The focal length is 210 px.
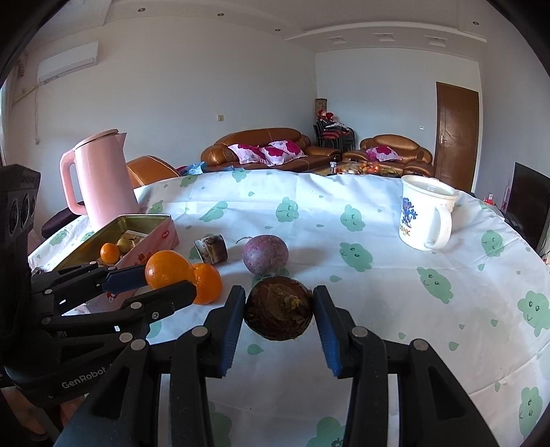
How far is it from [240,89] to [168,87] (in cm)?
115.8

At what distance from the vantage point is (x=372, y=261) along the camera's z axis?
258 millimetres

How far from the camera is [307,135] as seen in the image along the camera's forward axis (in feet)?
13.15

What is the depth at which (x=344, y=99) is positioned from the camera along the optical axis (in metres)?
3.56

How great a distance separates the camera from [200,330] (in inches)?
3.02

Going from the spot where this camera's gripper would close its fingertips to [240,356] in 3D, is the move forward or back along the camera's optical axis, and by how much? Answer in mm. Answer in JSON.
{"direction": "forward", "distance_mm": 27}

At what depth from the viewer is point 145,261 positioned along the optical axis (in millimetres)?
246

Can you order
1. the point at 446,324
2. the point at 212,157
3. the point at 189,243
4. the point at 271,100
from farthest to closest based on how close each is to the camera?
the point at 271,100 → the point at 212,157 → the point at 189,243 → the point at 446,324

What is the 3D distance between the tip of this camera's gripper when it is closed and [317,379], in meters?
0.08

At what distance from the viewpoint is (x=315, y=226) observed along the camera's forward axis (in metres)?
0.35

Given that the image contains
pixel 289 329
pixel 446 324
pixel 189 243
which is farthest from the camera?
pixel 189 243

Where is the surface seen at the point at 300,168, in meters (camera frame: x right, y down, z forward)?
(0.306, -0.892, 2.663)

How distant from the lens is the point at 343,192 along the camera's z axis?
386 mm

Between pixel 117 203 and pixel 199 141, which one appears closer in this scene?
pixel 117 203

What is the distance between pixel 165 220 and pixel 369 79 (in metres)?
4.55

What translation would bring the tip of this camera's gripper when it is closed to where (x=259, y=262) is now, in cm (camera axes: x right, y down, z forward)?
(-2.0, -0.8, 9.6)

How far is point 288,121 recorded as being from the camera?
11.601 feet

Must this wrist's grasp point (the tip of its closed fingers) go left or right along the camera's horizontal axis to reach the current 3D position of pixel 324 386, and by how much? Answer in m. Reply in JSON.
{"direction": "right", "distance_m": 0.034}

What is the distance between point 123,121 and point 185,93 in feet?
2.92

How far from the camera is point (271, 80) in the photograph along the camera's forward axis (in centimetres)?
294.7

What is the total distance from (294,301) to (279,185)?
34.2 centimetres

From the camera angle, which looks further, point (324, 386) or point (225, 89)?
point (225, 89)

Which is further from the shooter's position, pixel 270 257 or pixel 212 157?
pixel 212 157

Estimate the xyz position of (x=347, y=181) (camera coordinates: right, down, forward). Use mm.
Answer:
(140, -110, 399)

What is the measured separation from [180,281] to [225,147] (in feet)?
8.93

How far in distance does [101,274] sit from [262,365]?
14.7 cm

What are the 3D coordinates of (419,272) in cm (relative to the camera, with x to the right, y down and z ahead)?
(18.6, 4.7, 23.0)
